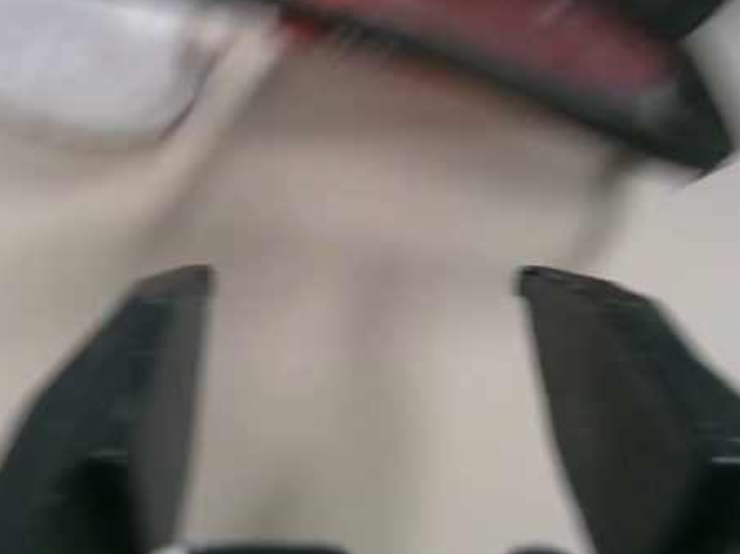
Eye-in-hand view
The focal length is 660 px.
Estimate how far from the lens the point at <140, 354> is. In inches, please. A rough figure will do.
~3 inches

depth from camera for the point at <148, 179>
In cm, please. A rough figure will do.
~23 centimetres

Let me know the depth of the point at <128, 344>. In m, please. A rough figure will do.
~0.07 metres

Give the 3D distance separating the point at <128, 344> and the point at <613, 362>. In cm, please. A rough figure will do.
~6 centimetres

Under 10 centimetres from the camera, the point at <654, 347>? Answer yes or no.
yes

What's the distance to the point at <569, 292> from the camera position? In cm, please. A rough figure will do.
~9 centimetres

